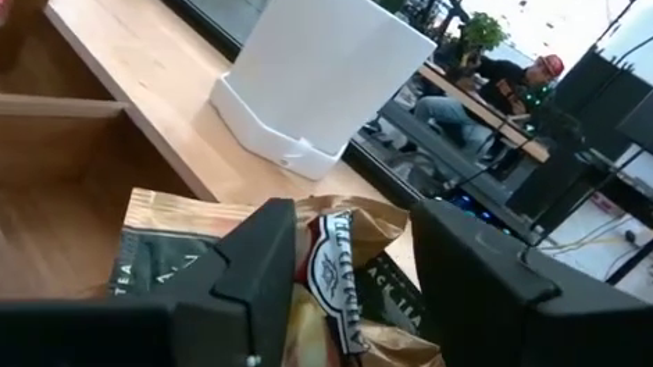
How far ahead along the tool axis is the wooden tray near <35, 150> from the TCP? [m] 0.053
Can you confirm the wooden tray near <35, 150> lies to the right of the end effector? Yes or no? no
